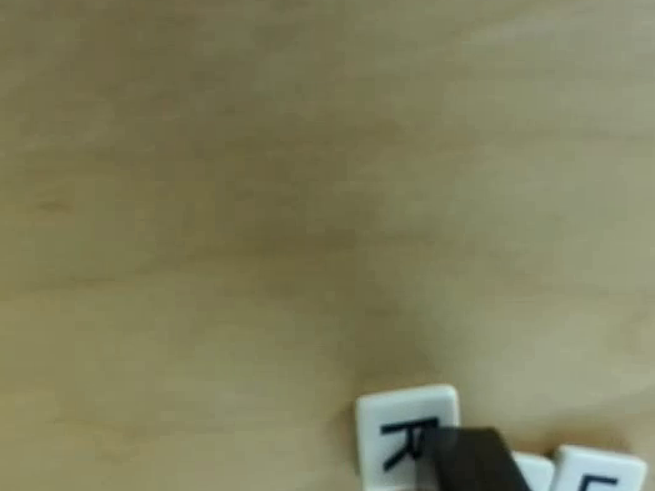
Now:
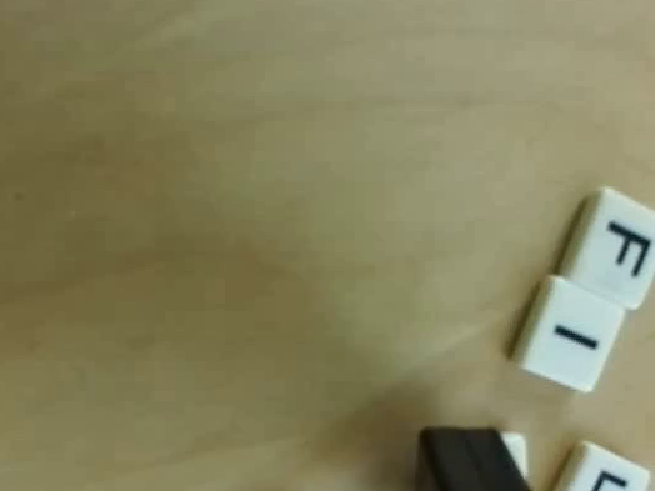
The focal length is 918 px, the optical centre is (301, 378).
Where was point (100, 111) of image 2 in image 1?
[407, 97]
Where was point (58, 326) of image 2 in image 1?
[315, 282]
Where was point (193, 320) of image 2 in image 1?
[432, 303]
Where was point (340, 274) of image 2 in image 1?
[577, 292]
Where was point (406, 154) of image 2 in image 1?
out of view
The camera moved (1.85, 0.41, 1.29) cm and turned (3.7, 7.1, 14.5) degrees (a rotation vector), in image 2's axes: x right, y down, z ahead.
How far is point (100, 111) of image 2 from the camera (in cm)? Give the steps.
Match in image 1: (407, 97)
Lens distortion: small
Corrected for the turn = (407, 97) rotated by (-3.7, -7.1, -14.5) degrees = (228, 158)
Parallax in x = 228 - 100 = 128 px
Pixels from centre = 228 - 301 = -73 px
Depth = (focal length * move right - pixels from centre * move ahead) / parallax = (918 * 1.85 - (-73) * 1.29) / 128 = (1698.3 - (-94.17)) / 128 = 1792.47 / 128 = 14.0 cm
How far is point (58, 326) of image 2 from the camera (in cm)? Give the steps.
Match in image 1: (315, 282)
Lens distortion: small
Corrected for the turn = (315, 282) rotated by (-3.7, -7.1, -14.5) degrees = (185, 355)
Parallax in x = 185 - 58 = 127 px
Pixels from centre = 185 - 301 = -116 px
Depth = (focal length * move right - pixels from centre * move ahead) / parallax = (918 * 1.85 - (-116) * 1.29) / 127 = (1698.3 - (-149.64)) / 127 = 1847.94 / 127 = 14.6 cm
